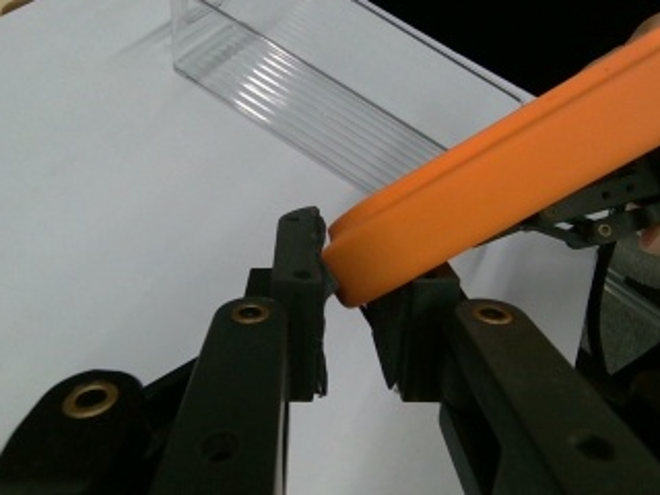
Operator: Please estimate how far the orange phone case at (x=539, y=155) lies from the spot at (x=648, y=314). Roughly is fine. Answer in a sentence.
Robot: I'd say 143 cm.
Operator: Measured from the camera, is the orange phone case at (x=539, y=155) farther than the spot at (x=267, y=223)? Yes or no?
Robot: No
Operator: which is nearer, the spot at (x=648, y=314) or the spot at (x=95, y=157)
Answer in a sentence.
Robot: I'd say the spot at (x=95, y=157).
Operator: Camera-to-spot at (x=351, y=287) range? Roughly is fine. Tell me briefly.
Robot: Roughly 9 cm.
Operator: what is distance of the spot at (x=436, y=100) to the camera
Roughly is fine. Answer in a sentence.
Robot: The depth is 43 cm.
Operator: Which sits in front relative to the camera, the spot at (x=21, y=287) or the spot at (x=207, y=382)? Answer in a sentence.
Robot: It's the spot at (x=207, y=382).
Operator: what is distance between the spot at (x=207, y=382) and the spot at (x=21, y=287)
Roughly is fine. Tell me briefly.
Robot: About 24 cm, straight-line.
